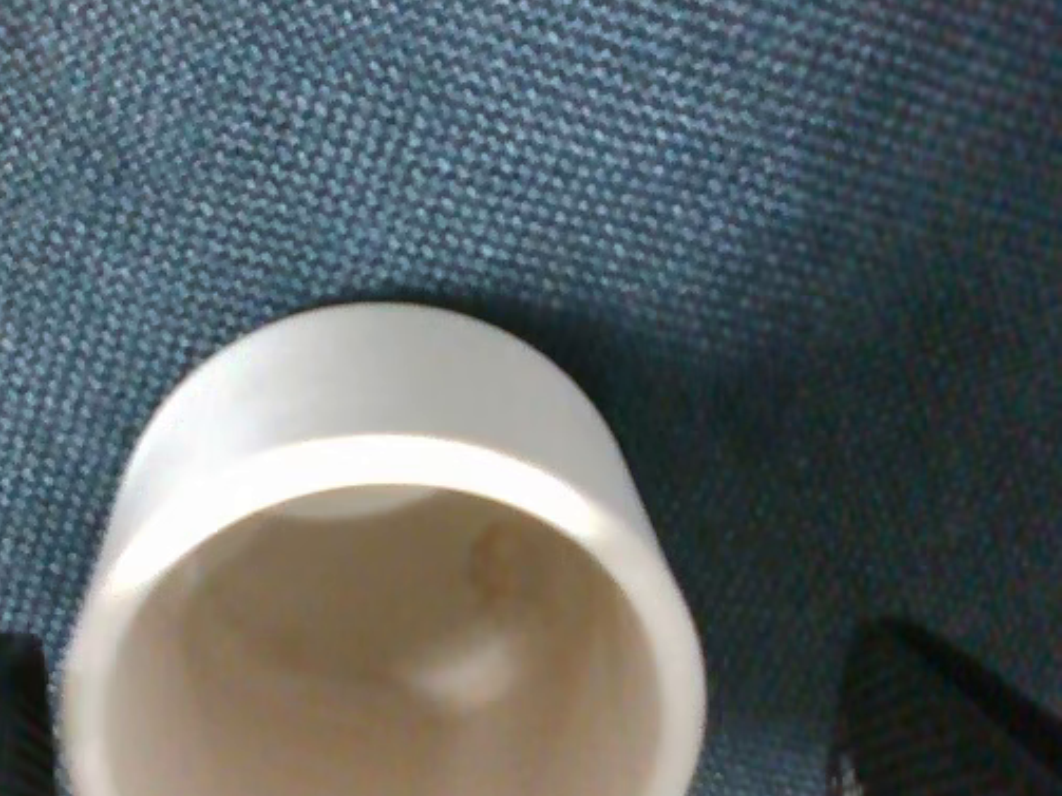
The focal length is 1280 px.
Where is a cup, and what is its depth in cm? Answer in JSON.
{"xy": [383, 659], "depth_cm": 14.4}
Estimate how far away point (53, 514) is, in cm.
14.0
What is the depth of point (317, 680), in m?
0.142
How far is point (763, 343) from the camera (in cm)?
13.6
